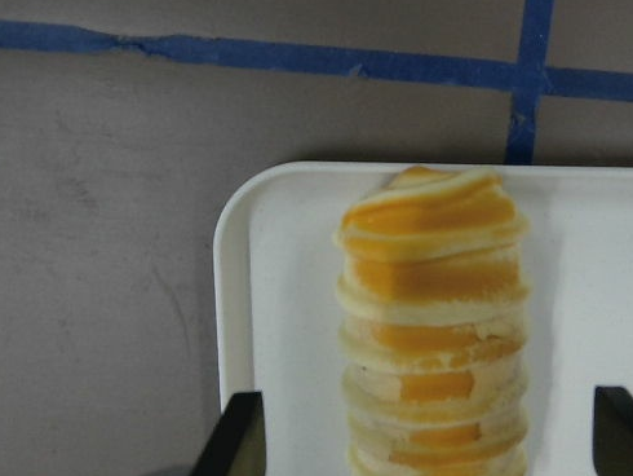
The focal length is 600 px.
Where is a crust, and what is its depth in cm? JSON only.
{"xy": [429, 450], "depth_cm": 19.9}
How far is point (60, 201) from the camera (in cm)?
23.0
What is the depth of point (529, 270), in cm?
22.9
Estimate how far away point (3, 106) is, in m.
0.223
